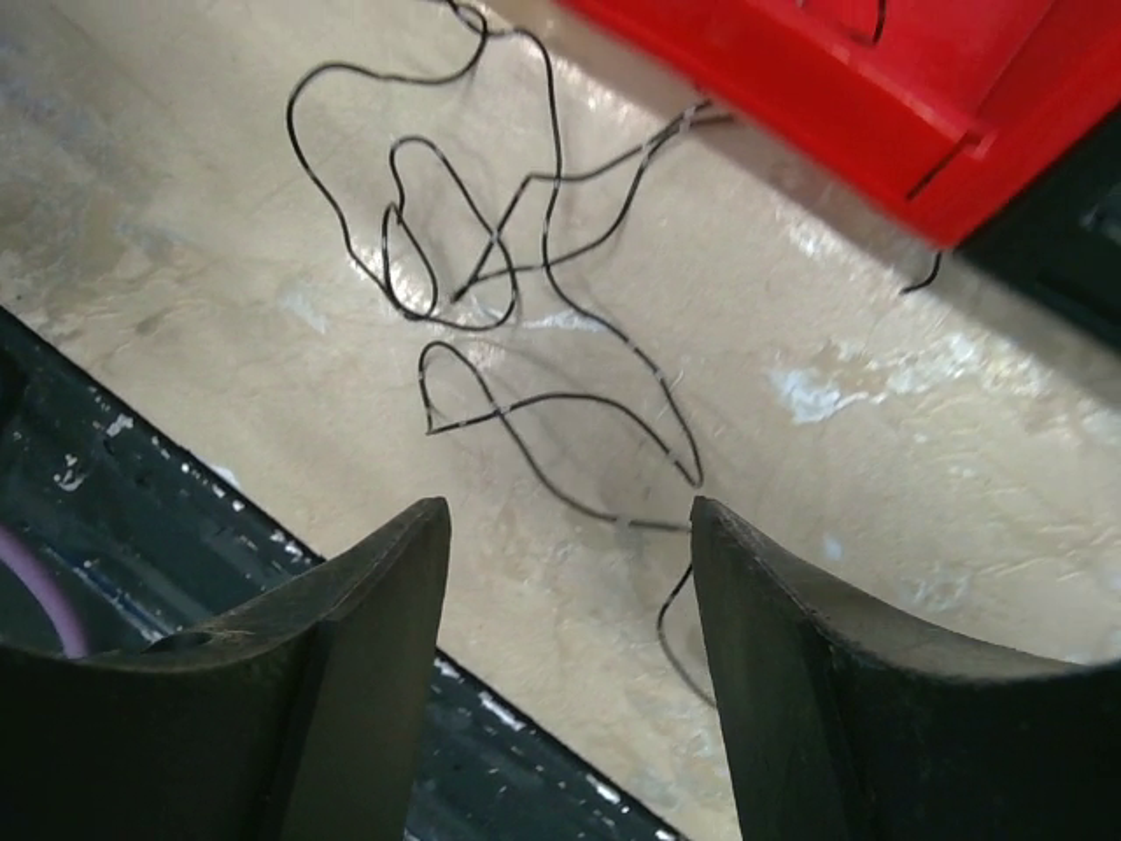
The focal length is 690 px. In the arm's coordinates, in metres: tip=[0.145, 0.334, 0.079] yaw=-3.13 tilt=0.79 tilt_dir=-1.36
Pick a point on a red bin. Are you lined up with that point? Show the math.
Red bin: at (841, 70)
Going straight down, the gripper lands at: (612, 467)
Error right in the image ≈ 0.055 m
Error up in the image ≈ 0.094 m
Image right, in the arm's axes = (cos(yaw), sin(yaw)) = (cos(-3.13), sin(-3.13)) = (-1.000, -0.012)
Image up, in the arm's axes = (-sin(yaw), cos(yaw)) = (0.012, -1.000)
Move = error right × image right + error up × image up = 0.055 × (-1.000, -0.012) + 0.094 × (0.012, -1.000) = (-0.054, -0.095) m
Target = tip + move = (0.145, 0.334) + (-0.054, -0.095) = (0.091, 0.239) m
Distance to move = √((-0.054)² + (-0.095)²) = 0.109 m
Lined up (within 0.02 m)? 0.109 ≥ 0.02, so no
